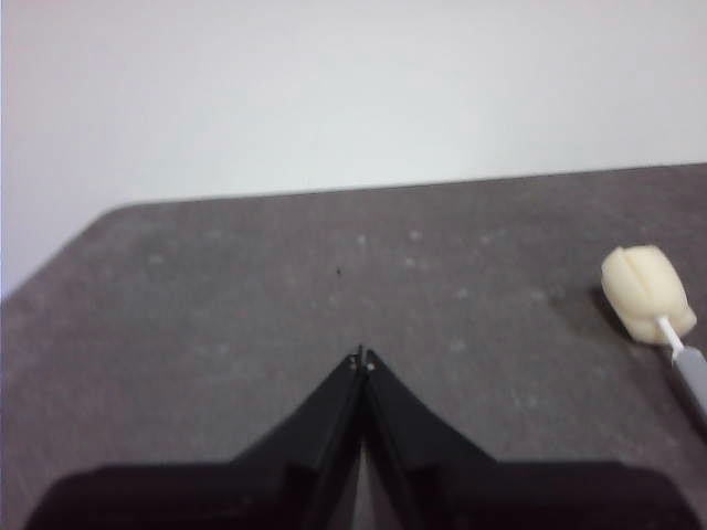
How far is the spot at pixel (597, 114) from where the picture was taken? -> 730 millimeters
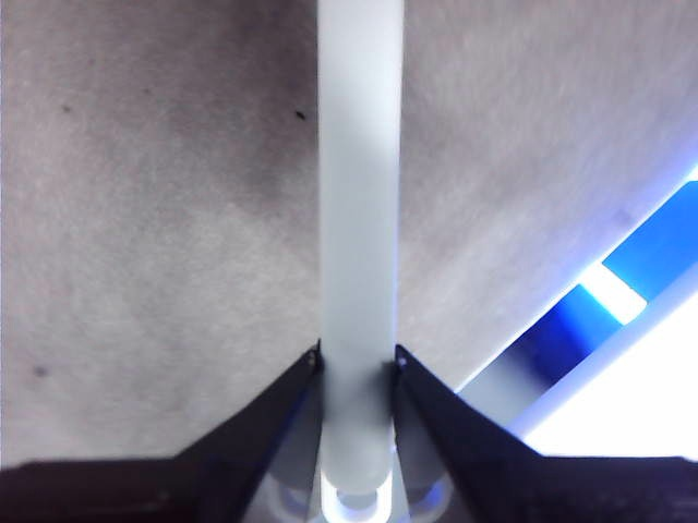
How far is the spot at pixel (462, 132) from where the picture was taken? -> 231 millimeters
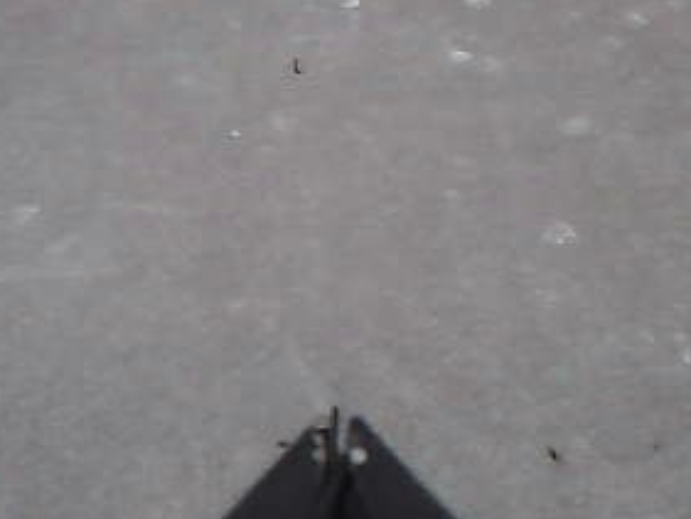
How far is the spot at pixel (215, 323) from where the picture was taken? -> 347 millimeters
